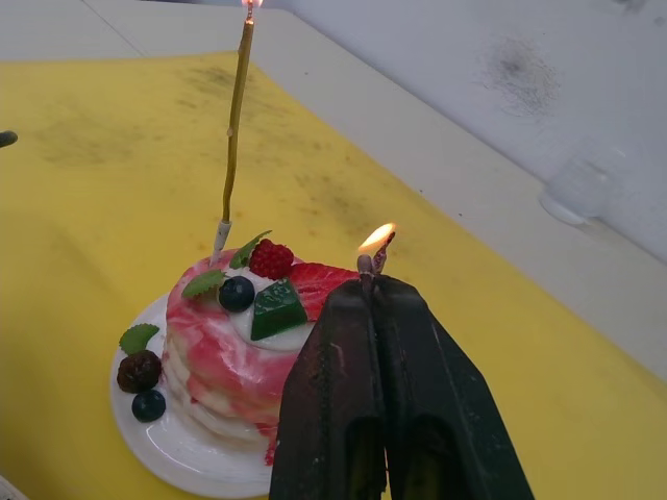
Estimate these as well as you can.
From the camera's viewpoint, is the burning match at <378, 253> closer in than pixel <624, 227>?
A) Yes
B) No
A) Yes
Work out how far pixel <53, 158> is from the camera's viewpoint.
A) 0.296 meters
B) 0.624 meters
A) 0.296 meters
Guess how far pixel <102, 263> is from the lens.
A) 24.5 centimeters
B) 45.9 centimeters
A) 24.5 centimeters
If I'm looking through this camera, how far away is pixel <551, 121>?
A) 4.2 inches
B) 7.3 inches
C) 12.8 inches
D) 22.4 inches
D) 22.4 inches
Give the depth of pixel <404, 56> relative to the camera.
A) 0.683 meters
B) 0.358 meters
A) 0.683 meters
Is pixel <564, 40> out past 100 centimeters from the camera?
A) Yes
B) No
B) No
